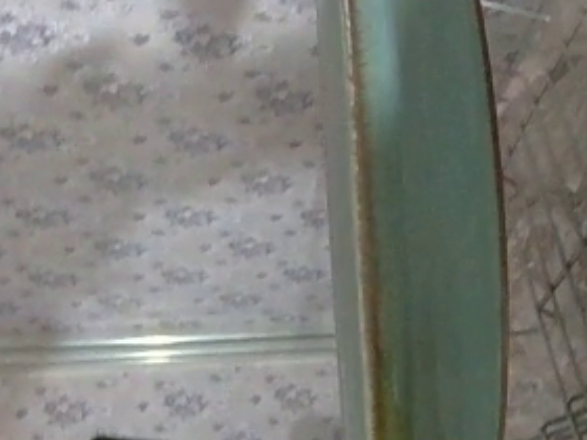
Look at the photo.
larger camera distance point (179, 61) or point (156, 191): Point (156, 191).
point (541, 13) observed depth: 56 centimeters.
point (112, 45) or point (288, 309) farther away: Point (288, 309).
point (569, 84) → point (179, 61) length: 29 centimeters.
